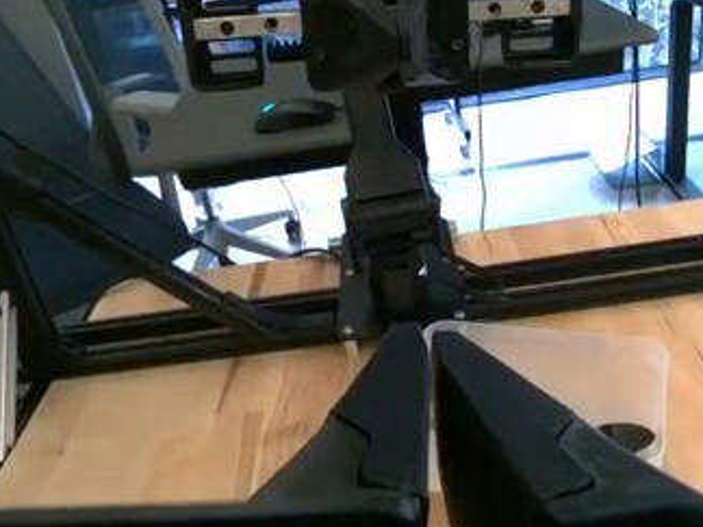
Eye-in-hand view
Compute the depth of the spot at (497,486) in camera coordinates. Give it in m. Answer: 0.070 m
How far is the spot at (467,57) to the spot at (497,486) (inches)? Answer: 10.7 in
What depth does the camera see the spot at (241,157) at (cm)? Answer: 104.3 cm
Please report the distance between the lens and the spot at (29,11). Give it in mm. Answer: 1884 mm
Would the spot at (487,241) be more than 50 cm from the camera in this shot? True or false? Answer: True
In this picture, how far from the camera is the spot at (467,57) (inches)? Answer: 12.3 in
